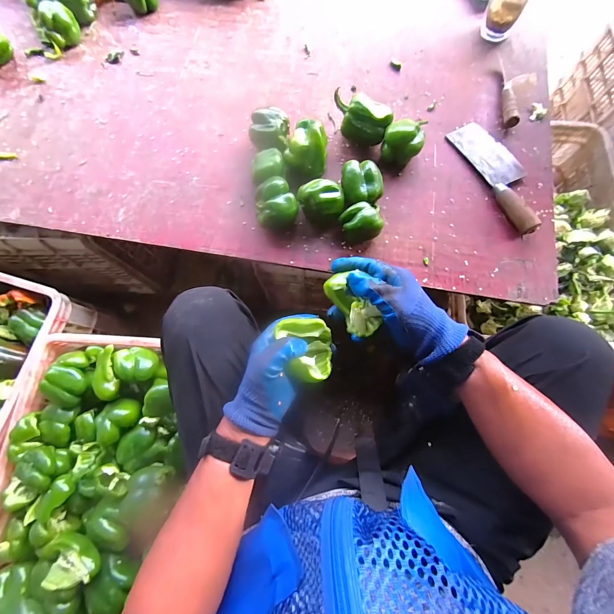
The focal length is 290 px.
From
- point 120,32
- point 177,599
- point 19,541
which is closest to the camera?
point 177,599

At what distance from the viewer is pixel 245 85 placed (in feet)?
2.011

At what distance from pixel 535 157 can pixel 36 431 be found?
103.3cm

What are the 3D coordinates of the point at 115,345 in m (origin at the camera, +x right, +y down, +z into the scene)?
(-0.358, 0.071, 0.538)

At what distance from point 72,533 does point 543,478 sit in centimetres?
66.2

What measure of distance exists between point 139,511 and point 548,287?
742 mm

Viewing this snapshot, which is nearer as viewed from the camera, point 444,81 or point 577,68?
point 444,81

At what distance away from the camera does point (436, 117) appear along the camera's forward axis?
1.882ft

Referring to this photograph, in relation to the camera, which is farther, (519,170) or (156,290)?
(156,290)

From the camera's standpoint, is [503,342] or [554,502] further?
[503,342]

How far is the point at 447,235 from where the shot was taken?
1.667ft

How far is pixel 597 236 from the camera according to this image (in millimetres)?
593

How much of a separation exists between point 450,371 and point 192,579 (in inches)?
12.72

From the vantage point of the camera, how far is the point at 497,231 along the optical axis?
20.17 inches

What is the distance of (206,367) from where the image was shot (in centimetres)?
34.9

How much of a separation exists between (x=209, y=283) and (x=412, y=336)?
27.60 inches

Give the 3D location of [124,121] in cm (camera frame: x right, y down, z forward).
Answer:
(-37.8, -38.4, 59.9)

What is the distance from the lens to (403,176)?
54.8 centimetres

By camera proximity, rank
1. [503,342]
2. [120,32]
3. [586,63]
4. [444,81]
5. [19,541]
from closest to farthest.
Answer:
1. [503,342]
2. [19,541]
3. [444,81]
4. [120,32]
5. [586,63]

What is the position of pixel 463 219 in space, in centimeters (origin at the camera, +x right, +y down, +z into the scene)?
(27.9, -15.6, 51.7)

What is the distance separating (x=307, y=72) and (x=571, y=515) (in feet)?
2.685

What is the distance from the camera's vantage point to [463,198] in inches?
20.62

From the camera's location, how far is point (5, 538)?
0.479 meters
